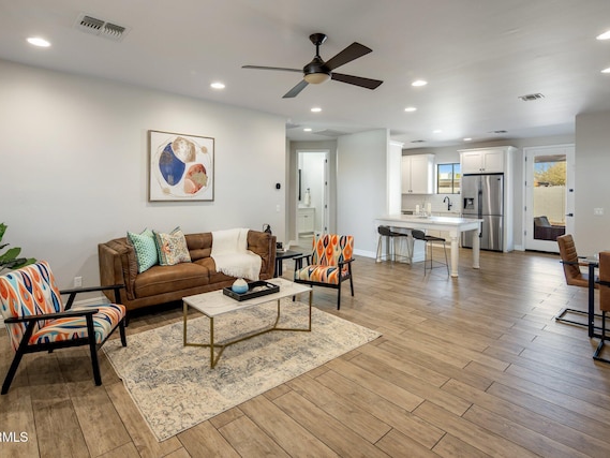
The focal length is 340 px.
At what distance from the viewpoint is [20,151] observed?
349cm

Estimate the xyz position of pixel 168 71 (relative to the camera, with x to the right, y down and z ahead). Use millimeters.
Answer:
(-1515, -1748, 3743)

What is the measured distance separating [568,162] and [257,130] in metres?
7.04

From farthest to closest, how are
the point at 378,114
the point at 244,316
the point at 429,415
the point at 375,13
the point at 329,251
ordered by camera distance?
the point at 378,114 → the point at 329,251 → the point at 244,316 → the point at 375,13 → the point at 429,415

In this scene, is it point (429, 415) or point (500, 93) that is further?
point (500, 93)

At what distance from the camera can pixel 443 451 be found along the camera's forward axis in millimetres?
1861

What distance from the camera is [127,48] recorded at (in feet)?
10.4

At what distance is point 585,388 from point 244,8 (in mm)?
3666

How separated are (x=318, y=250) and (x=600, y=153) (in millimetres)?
4936

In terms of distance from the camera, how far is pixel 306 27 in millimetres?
2785

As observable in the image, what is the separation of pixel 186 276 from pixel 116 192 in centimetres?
141

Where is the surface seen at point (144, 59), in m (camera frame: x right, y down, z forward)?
(-1.64, -1.72, 3.42)

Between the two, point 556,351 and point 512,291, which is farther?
point 512,291

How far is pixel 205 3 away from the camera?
2.45m

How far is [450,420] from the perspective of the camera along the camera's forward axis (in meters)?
2.11

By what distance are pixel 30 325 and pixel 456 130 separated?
765 cm

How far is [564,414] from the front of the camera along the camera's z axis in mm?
2189

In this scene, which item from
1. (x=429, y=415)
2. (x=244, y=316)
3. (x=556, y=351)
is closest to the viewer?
(x=429, y=415)

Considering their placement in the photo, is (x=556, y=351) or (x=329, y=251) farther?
(x=329, y=251)

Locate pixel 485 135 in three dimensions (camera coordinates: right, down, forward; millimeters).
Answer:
(4165, -2163, 8081)

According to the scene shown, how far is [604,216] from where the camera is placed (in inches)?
226

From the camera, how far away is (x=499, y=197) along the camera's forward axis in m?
8.32

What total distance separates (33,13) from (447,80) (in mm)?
4119
